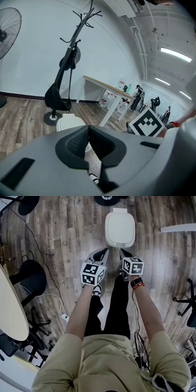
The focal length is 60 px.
camera-to-trash bin located at (x=69, y=122) distance - 0.4 metres
camera-to-point at (x=51, y=57) distance - 0.7 metres
camera-to-point at (x=135, y=73) distance - 3.6 metres
camera-to-point at (x=123, y=81) distance - 2.5 metres
camera-to-point at (x=107, y=90) distance - 2.3 metres
camera-to-point at (x=120, y=66) distance - 2.2 metres
range the trash bin located at (x=69, y=122) to the point at (x=51, y=57) - 1.2 metres
the point at (x=92, y=108) range from camera - 1.8 metres
